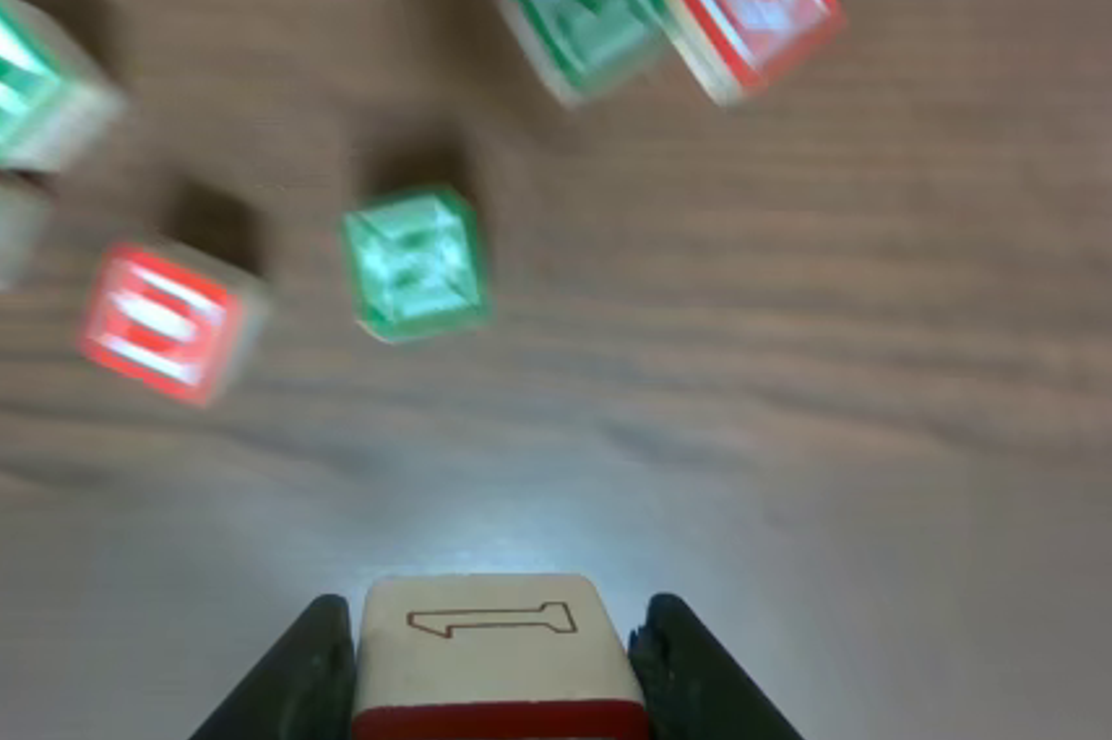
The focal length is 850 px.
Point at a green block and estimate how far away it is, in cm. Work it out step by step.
Position in the image: (410, 238)
Edges: (403, 200), (430, 335)
Size in the image = sqrt((430 - 403)^2 + (335 - 200)^2) = 138 px
True size: about 3.3 cm
Depth = focal length * true size / size in the image = 850 * 3.3 / 138 = 20.3 cm
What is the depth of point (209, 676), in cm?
25.4
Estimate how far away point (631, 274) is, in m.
0.234
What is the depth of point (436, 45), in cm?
22.3
